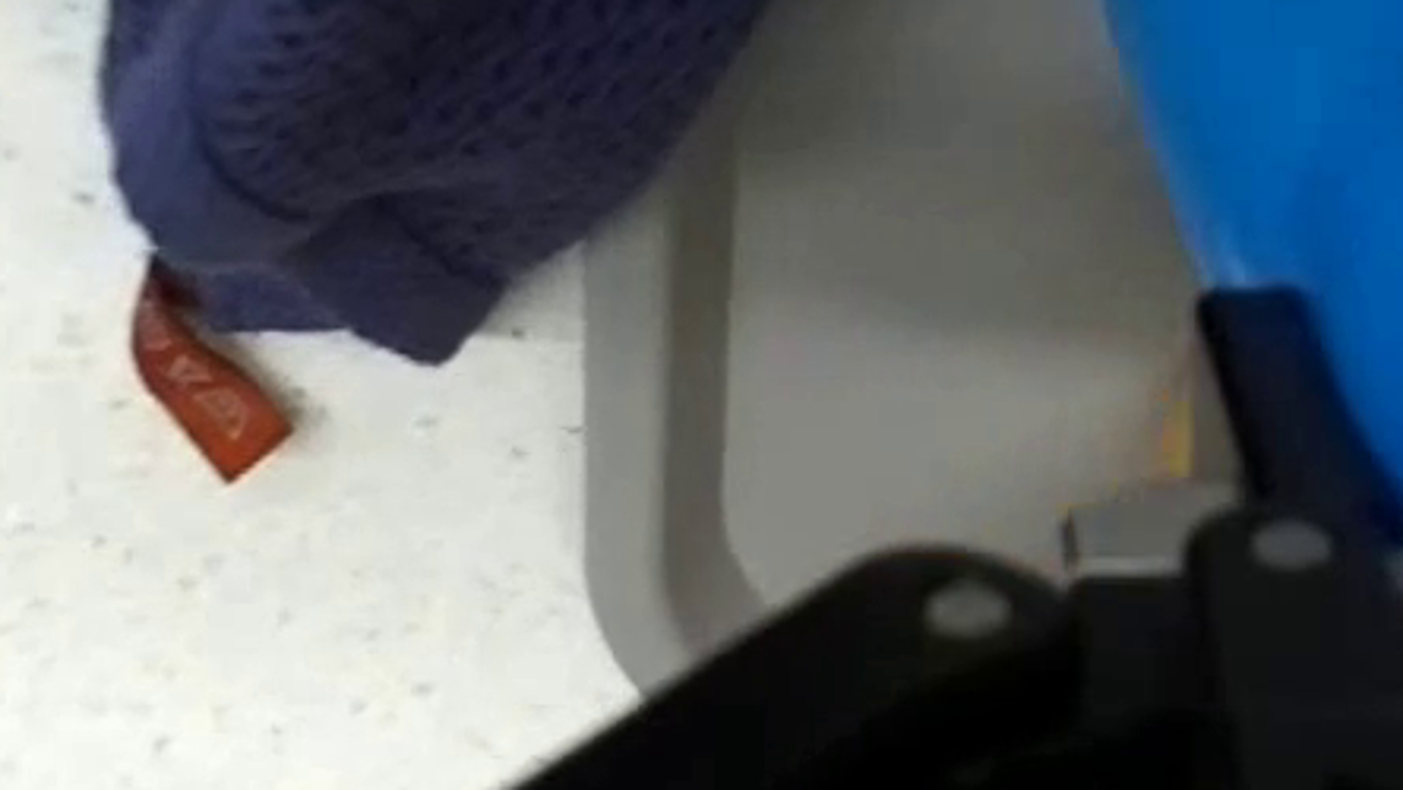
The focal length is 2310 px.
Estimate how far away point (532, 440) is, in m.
0.352
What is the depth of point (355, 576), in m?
0.365
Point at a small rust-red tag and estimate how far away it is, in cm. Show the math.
Position in the image: (213, 393)
Edges: (136, 297), (260, 457)
Size in pixels = √((260 − 136)² + (457 − 297)²) = 202 px
Actual size ≈ 3.0 cm
Depth = focal length × actual size / size in pixels = 2310 × 3.0 / 202 = 34.3 cm
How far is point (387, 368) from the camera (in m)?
0.344
